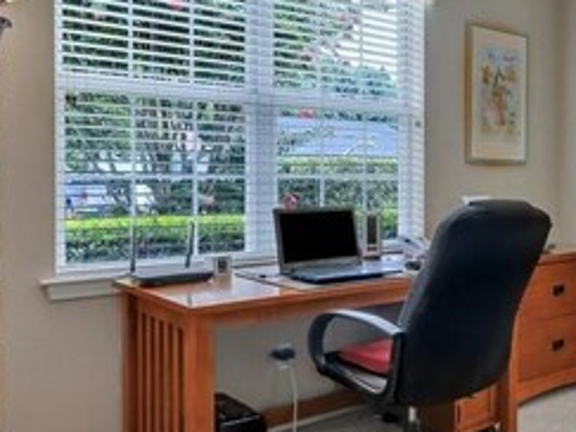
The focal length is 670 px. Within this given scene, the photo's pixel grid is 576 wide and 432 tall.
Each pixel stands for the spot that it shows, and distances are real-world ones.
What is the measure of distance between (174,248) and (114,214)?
274mm

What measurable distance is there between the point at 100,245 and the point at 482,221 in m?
1.52

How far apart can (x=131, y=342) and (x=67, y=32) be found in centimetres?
118

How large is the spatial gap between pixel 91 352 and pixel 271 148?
1081 mm

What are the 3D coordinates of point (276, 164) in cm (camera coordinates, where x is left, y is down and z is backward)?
(3, -23, -308)

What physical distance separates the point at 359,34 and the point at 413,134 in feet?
1.95

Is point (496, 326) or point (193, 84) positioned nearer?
point (496, 326)

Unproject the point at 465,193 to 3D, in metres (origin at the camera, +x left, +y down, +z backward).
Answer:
(-1.00, -0.12, -3.61)

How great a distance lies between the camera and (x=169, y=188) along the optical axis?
2.87 meters

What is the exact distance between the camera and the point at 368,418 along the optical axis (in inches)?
125

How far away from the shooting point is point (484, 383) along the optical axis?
7.15 feet

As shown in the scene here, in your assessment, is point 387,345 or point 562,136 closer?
point 387,345

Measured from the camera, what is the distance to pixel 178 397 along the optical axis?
2.37 metres

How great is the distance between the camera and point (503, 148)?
371 centimetres

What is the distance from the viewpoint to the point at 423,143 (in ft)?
11.3

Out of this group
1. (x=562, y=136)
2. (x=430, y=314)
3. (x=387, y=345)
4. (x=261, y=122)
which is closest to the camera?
(x=430, y=314)

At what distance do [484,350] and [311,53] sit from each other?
165 cm

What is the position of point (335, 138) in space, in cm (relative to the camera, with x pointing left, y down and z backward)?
(-25, -37, -324)

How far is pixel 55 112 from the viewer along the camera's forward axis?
103 inches

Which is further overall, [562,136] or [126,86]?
[562,136]

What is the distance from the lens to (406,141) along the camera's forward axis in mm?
3452

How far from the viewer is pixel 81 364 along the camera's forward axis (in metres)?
2.69

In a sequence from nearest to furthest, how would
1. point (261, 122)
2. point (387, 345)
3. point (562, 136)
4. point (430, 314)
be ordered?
point (430, 314) → point (387, 345) → point (261, 122) → point (562, 136)
